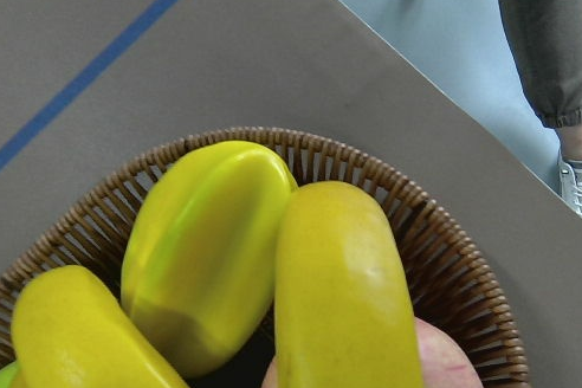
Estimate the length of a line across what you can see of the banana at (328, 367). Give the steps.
Actual span ~ 3.8 cm
Edges: (278, 370), (419, 364)
Span in pixels = sqrt((419 - 278)**2 + (370 - 364)**2) = 141 px
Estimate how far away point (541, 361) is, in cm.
25.0
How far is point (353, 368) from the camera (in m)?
0.137
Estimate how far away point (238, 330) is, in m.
0.222
